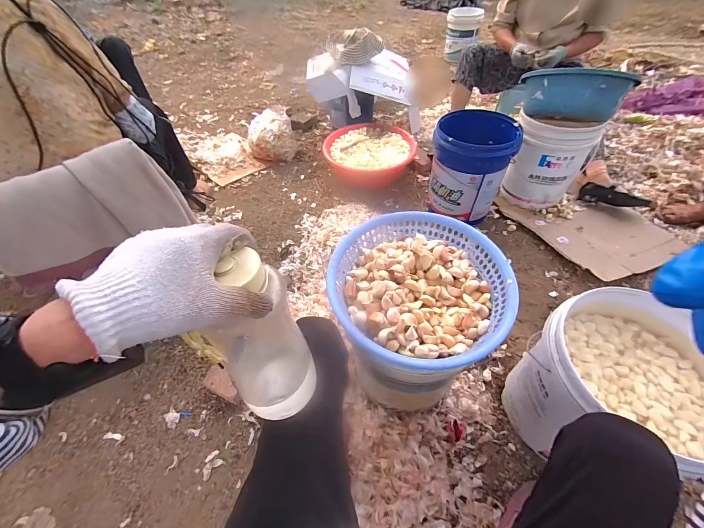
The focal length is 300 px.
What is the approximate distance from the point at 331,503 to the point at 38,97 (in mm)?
911

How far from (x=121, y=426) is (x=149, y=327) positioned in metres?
0.84

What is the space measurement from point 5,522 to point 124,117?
984mm

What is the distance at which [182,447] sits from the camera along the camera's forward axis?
77.0cm

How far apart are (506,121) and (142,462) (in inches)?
62.77

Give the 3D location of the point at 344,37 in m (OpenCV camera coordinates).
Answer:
(-0.039, -1.173, 1.563)

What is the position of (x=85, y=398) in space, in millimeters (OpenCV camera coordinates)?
(-761, 384, 862)

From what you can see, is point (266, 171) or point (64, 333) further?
point (266, 171)

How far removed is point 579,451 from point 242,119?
222.6 cm

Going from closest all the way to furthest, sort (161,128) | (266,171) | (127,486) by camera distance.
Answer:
(127,486) < (161,128) < (266,171)

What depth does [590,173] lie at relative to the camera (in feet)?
4.56

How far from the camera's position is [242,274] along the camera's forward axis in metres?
0.27

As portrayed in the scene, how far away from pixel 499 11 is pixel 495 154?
3.290 ft

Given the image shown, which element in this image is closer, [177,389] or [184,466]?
[184,466]

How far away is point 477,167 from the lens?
1064 mm

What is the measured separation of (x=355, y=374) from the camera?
0.84 meters

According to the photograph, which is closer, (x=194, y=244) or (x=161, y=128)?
(x=194, y=244)

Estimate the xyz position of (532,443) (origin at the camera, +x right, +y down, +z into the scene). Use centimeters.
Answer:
(42.1, 41.9, 70.5)

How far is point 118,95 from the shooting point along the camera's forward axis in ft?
2.42

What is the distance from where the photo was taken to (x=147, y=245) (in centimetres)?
23.5

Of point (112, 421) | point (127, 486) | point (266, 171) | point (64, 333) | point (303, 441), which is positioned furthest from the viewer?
point (266, 171)

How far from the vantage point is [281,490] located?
41.5 centimetres

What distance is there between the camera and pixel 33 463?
2.444 feet
